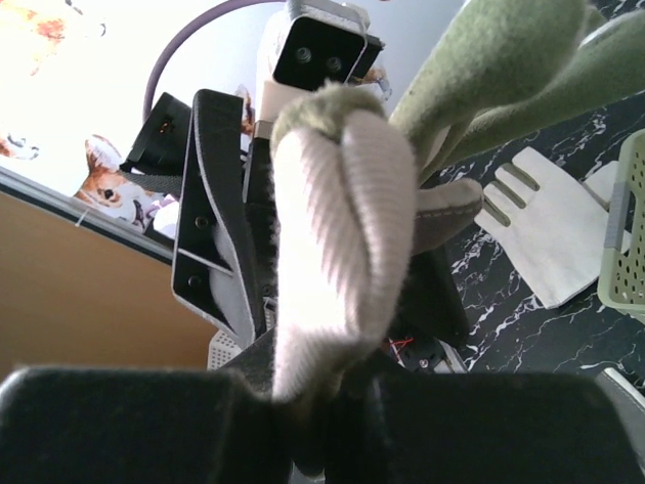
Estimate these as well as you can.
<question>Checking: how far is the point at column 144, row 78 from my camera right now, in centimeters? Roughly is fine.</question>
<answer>69 cm.</answer>
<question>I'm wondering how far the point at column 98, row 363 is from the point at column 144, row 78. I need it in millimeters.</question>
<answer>766 mm.</answer>
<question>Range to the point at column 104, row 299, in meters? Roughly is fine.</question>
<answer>0.95 m.</answer>
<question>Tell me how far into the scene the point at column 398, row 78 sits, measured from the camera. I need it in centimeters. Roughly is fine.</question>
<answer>78 cm.</answer>
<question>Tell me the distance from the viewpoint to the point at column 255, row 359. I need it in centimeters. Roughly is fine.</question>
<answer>8 cm.</answer>
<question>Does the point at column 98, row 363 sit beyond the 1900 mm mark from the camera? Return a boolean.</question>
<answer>False</answer>
